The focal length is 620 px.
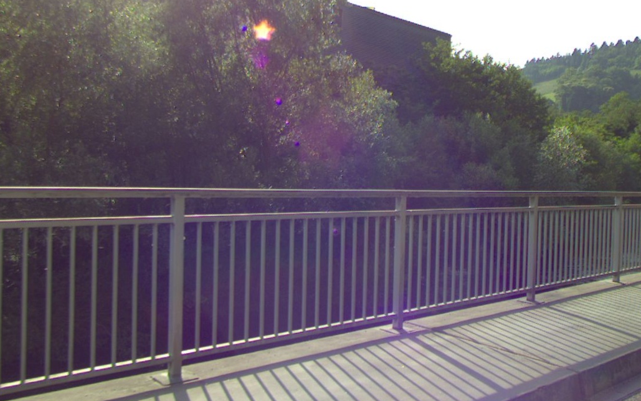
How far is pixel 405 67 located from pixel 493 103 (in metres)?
10.0

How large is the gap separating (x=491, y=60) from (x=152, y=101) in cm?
3875

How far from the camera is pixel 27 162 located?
661 inches

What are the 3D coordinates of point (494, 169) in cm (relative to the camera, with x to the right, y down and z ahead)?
(1033, -179, 3672)

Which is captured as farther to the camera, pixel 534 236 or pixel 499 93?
pixel 499 93

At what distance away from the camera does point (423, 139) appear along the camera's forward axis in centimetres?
3888

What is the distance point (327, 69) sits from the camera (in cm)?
2534

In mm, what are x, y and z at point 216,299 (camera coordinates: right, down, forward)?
(-4489, 4076, 26759)

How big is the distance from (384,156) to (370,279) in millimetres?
5652

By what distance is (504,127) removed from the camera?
44854 millimetres

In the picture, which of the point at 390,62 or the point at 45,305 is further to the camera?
the point at 390,62

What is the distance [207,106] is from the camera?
888 inches

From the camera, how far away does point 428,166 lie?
36.9m

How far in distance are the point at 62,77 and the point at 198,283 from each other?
1216cm

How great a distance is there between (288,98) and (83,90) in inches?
412

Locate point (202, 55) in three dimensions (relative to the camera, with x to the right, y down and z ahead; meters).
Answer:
(-4.70, -5.55, 24.40)

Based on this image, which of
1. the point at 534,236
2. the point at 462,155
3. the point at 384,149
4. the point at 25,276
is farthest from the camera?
the point at 462,155

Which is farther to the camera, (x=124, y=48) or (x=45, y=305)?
(x=45, y=305)

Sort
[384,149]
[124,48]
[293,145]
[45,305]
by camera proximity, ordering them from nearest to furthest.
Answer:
[124,48] → [45,305] → [293,145] → [384,149]

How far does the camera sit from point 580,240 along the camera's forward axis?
767 centimetres

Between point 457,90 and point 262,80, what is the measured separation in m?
23.9

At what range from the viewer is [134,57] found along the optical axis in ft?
63.1

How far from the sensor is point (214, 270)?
82.9 feet
